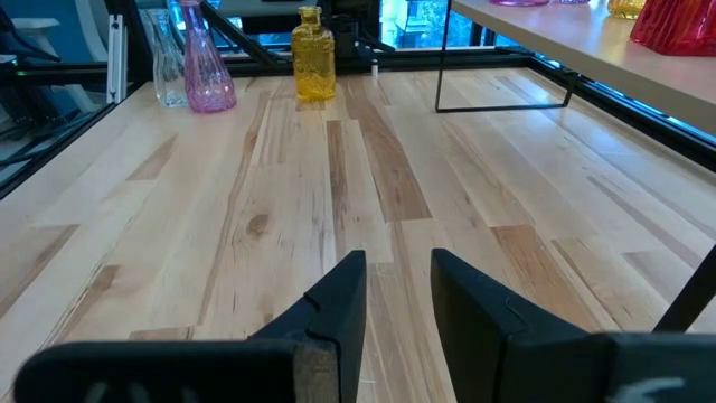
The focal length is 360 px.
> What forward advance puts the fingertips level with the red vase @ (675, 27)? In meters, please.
0.14 meters
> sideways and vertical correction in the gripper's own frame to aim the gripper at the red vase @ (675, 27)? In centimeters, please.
right 17 centimeters; up 8 centimeters
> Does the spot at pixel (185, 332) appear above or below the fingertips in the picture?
below
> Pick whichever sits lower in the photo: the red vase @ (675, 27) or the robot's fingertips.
the robot's fingertips
